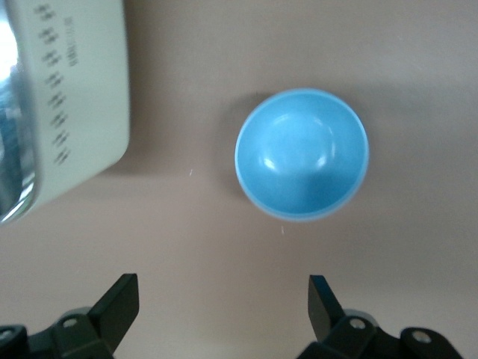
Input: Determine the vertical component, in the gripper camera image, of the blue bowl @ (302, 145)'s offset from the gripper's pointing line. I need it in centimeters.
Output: 9.0 centimeters up
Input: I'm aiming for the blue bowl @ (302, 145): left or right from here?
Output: right
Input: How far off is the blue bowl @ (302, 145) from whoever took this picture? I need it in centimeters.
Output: ~32.7 centimeters
